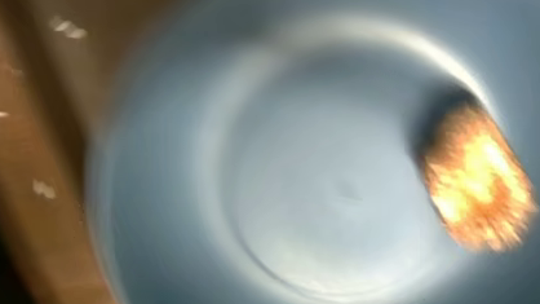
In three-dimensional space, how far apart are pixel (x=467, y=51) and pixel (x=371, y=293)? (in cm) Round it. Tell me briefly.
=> About 12 centimeters.
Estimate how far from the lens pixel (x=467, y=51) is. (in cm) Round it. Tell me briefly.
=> Looks like 19 centimeters.
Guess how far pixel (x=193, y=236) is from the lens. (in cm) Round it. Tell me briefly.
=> That's 21 centimeters.
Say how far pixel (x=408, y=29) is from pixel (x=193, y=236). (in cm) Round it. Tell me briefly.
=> It comes to 14 centimeters.
